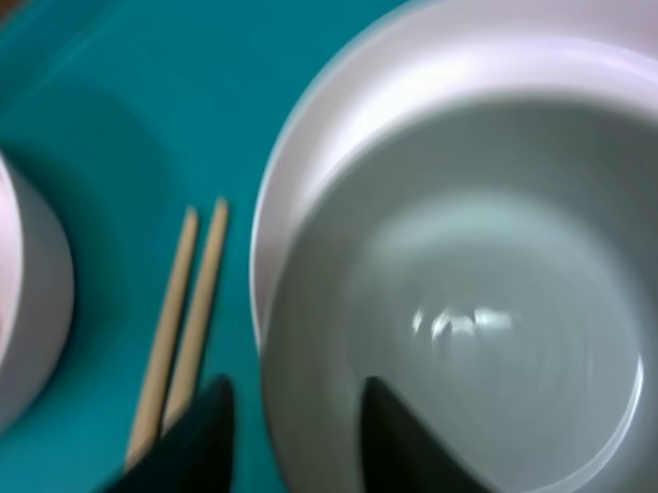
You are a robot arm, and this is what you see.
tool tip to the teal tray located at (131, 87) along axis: 11.5 cm
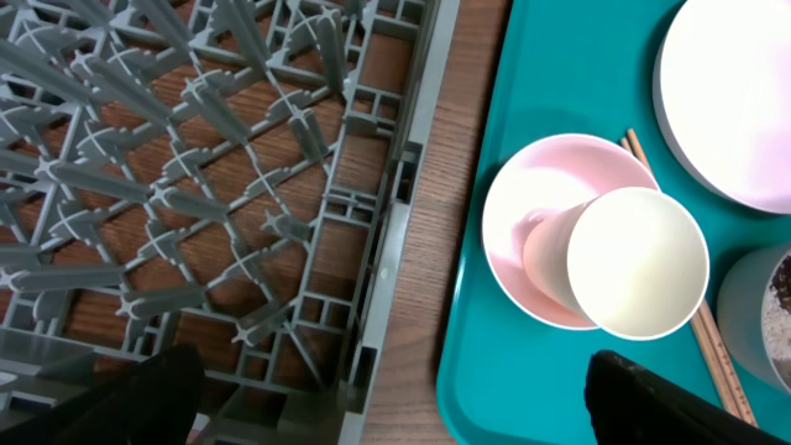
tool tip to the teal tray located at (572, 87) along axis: 24.6 cm
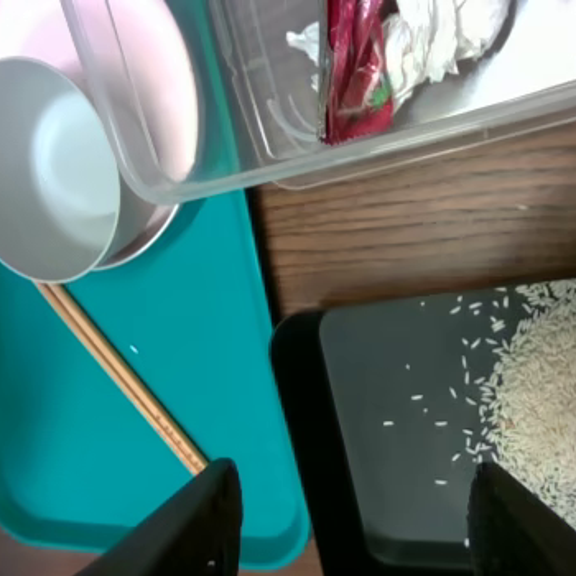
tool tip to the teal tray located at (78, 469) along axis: 24.5 cm
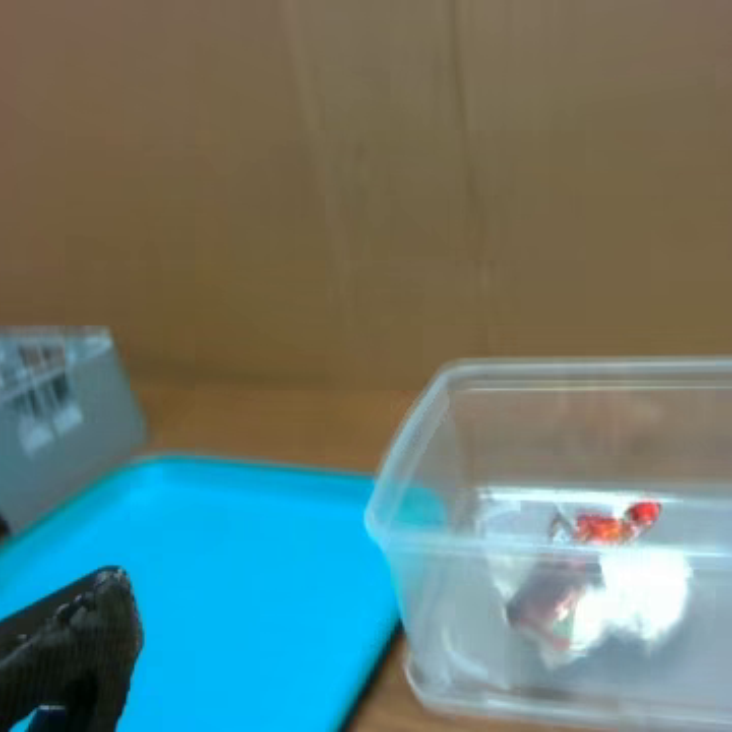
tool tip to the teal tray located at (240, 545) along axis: 29.8 cm
